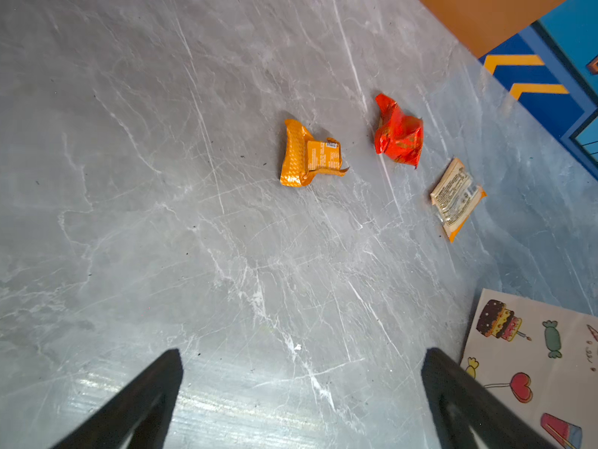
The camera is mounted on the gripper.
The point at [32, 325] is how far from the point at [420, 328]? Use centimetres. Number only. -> 40.7
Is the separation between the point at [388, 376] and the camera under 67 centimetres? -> yep
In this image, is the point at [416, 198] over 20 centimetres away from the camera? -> yep
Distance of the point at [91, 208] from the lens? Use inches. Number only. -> 8.6
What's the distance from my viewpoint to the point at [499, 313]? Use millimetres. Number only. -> 350
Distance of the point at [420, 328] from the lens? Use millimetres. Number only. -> 347
